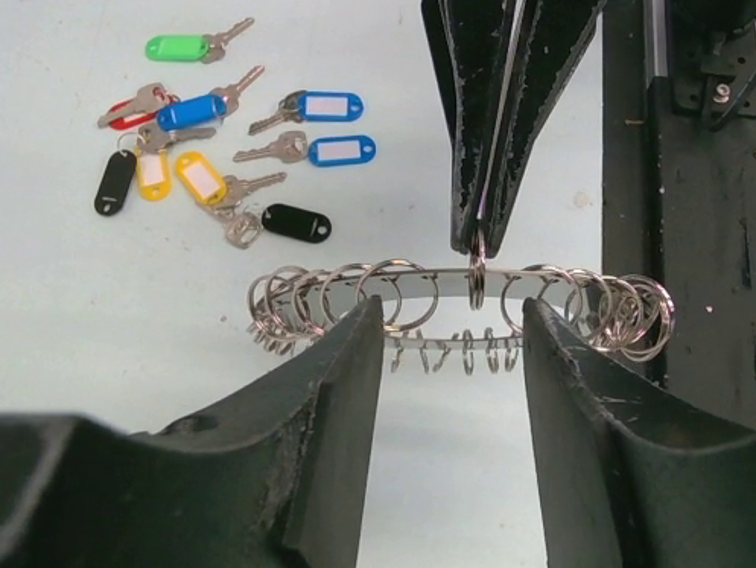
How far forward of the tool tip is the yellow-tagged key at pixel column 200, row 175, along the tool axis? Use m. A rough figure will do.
0.22 m
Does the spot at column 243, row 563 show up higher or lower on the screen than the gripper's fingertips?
Lower
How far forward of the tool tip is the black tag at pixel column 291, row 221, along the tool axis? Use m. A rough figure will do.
0.19 m
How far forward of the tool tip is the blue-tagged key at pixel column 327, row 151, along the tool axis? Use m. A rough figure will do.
0.24 m
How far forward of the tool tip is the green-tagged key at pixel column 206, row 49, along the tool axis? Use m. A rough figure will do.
0.32 m
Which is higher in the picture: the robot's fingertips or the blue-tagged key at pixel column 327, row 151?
The blue-tagged key at pixel column 327, row 151
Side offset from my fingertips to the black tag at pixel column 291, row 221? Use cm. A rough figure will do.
Left 11 cm
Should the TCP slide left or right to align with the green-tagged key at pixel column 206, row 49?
Left
